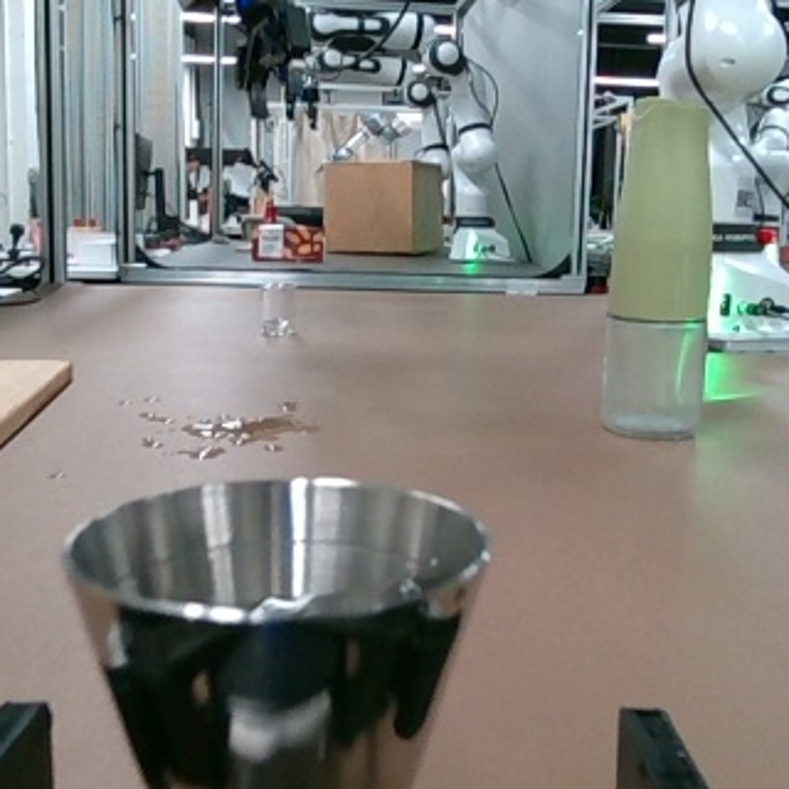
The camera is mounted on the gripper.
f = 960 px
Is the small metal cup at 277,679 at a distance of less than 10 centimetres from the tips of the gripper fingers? yes
